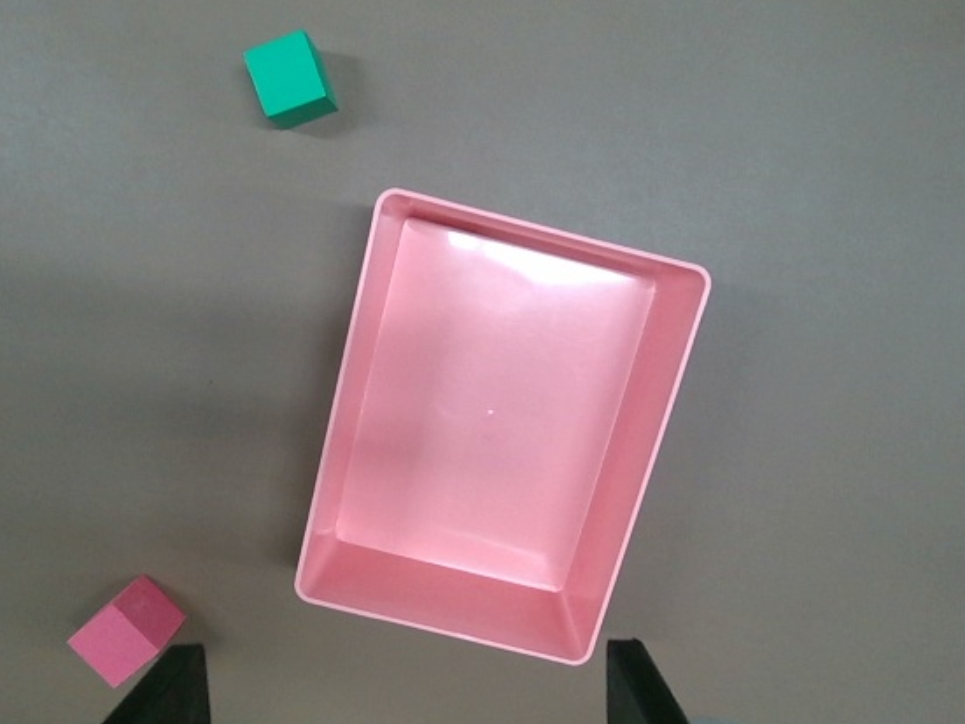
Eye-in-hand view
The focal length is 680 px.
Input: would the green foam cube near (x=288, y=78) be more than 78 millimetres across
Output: Nope.
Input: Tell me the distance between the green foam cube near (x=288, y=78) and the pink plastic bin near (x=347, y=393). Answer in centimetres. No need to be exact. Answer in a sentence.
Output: distance from the green foam cube near (x=288, y=78) to the pink plastic bin near (x=347, y=393) is roughly 24 centimetres
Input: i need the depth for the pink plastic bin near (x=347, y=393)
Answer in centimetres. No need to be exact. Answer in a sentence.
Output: The range from the camera to the pink plastic bin near (x=347, y=393) is 52 centimetres.
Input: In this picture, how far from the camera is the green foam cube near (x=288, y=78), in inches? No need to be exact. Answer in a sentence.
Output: From where the picture was taken, the green foam cube near (x=288, y=78) is about 19 inches away.
